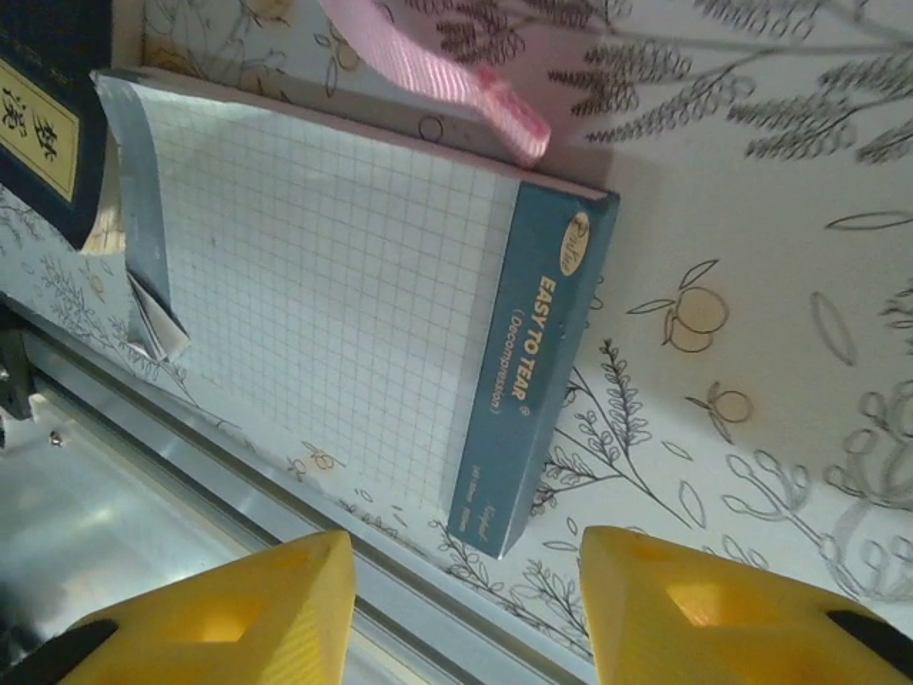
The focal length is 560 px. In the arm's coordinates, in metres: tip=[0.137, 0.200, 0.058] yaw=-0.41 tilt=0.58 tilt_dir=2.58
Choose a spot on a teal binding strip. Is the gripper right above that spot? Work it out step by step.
Teal binding strip: at (535, 371)
Spot straight below the gripper: (574, 432)
Error right in the image ~ -0.004 m
Error up in the image ~ 0.020 m
Image right, in the arm's axes = (cos(yaw), sin(yaw)) = (cos(-0.41), sin(-0.41)) = (0.917, -0.399)
Image up, in the arm's axes = (-sin(yaw), cos(yaw)) = (0.399, 0.917)
Move = error right * image right + error up * image up = -0.004 * (0.917, -0.399) + 0.020 * (0.399, 0.917) = (0.004, 0.020) m
New position = tip + move = (0.137, 0.200) + (0.004, 0.020) = (0.141, 0.220) m
Length of the move = sqrt(0.004**2 + 0.020**2) = 0.02040 m
Lined up (within 0.02 m)? 0.02040 >= 0.02, so no
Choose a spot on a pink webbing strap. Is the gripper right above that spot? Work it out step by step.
Pink webbing strap: at (442, 72)
Spot straight below the gripper: (574, 432)
Error right in the image ~ -0.024 m
Error up in the image ~ 0.077 m
Image right, in the arm's axes = (cos(yaw), sin(yaw)) = (cos(-0.41), sin(-0.41)) = (0.917, -0.399)
Image up, in the arm's axes = (-sin(yaw), cos(yaw)) = (0.399, 0.917)
Move = error right * image right + error up * image up = -0.024 * (0.917, -0.399) + 0.077 * (0.399, 0.917) = (0.009, 0.080) m
New position = tip + move = (0.137, 0.200) + (0.009, 0.080) = (0.146, 0.280) m
Length of the move = sqrt(0.009**2 + 0.080**2) = 0.081 m
Lined up (within 0.02 m)? 0.081 >= 0.02, so no
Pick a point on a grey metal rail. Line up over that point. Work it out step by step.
Grey metal rail: at (174, 465)
Spot straight below the gripper: (574, 432)
Error right in the image ~ -0.191 m
Error up in the image ~ -0.074 m
Image right, in the arm's axes = (cos(yaw), sin(yaw)) = (cos(-0.41), sin(-0.41)) = (0.917, -0.399)
Image up, in the arm's axes = (-sin(yaw), cos(yaw)) = (0.399, 0.917)
Move = error right * image right + error up * image up = -0.191 * (0.917, -0.399) + (-0.074) * (0.399, 0.917) = (-0.205, 0.008) m
New position = tip + move = (0.137, 0.200) + (-0.205, 0.008) = (-0.068, 0.208) m
Length of the move = sqrt((-0.205)**2 + 0.008**2) = 0.205 m
Already lined up (within 0.02 m)? 0.205 >= 0.02, so no
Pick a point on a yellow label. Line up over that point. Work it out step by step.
Yellow label: at (43, 100)
Spot straight below the gripper: (574, 432)
Error right in the image ~ -0.185 m
Error up in the image ~ 0.079 m
Image right, in the arm's axes = (cos(yaw), sin(yaw)) = (cos(-0.41), sin(-0.41)) = (0.917, -0.399)
Image up, in the arm's axes = (-sin(yaw), cos(yaw)) = (0.399, 0.917)
Move = error right * image right + error up * image up = -0.185 * (0.917, -0.399) + 0.079 * (0.399, 0.917) = (-0.138, 0.146) m
New position = tip + move = (0.137, 0.200) + (-0.138, 0.146) = (-0.001, 0.346) m
Length of the move = sqrt((-0.138)**2 + 0.146**2) = 0.201 m
Already lined up (within 0.02 m)? 0.201 >= 0.02, so no
